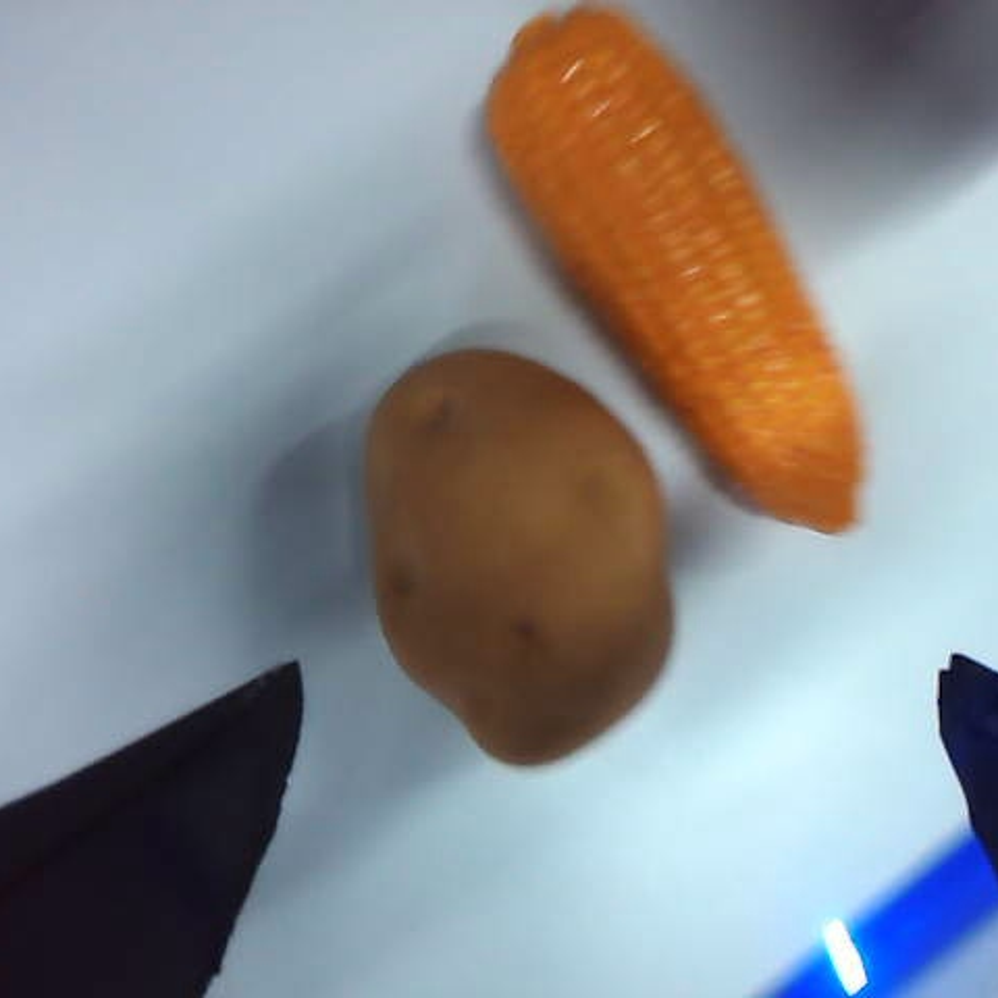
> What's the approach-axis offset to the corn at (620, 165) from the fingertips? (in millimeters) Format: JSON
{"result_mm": 100}
